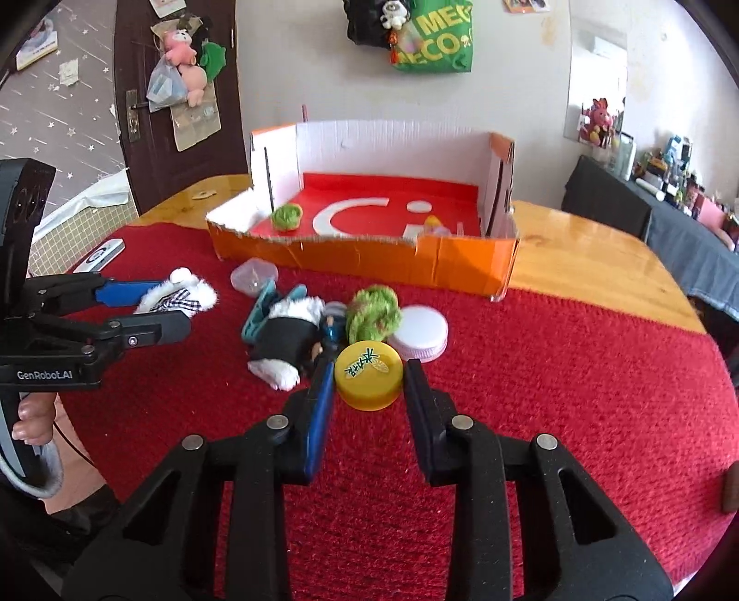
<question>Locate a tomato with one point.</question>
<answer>This image doesn't seem to have a tomato in it.</answer>
<question>Give a pixel on the wooden table, and its distance along the optical axis in metres.</question>
<answer>601,258, 0.28 metres</answer>
<question>Point to the yellow bottle cap.</question>
<answer>368,375</answer>
<question>Depth of the green yarn ball located at 373,314 from the viewer? A rough figure will do.</question>
<answer>Roughly 0.17 metres from the viewpoint.</answer>
